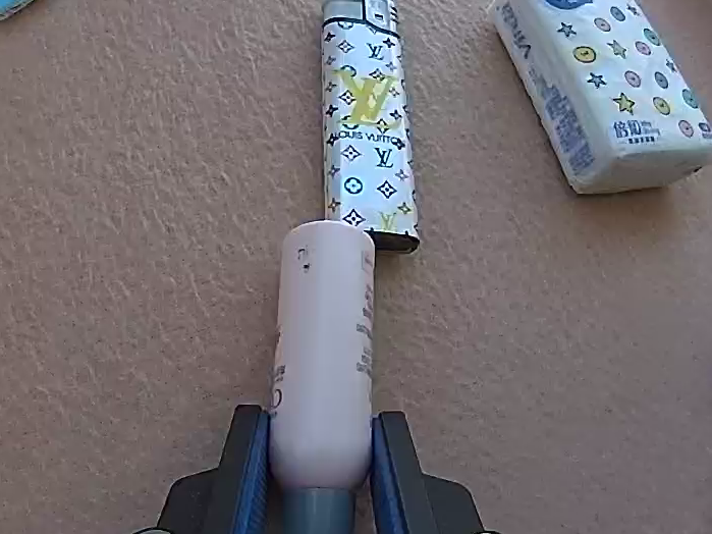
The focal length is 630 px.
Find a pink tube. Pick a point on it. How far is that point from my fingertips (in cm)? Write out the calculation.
Where the fingertips would meet: pixel (318, 425), depth ≈ 13.1 cm
Pink tube: pixel (322, 352), depth ≈ 12.0 cm
Ahead = object depth − fingertip depth = 12.0 − 13.1 = -1.1 cm
Right of the fingertips ≈ 0.1 cm
Down from the fingertips ≈ -1.7 cm
Total distance = √(ahead² + right² + down²) = √((-1.1)² + 0.1² + (-1.7)²) = 2.0 cm
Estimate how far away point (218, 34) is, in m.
0.17
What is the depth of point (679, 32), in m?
0.24
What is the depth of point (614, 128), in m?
0.16
